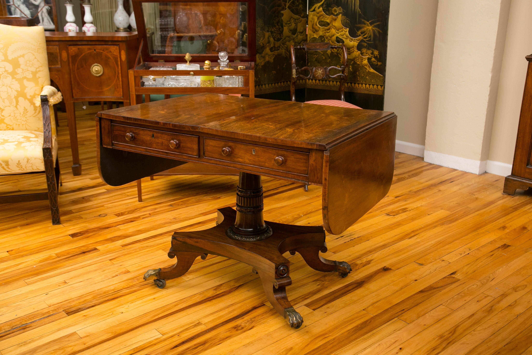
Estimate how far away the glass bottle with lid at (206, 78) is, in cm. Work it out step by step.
Edges: (207, 60), (207, 86)
Actual size ≈ 17.5 cm
Apparent size = 86 - 60 = 26 px
Focal length ≈ 490 px
Depth = focal length * actual size / apparent size = 490 * 17.5 / 26 = 329.8 cm
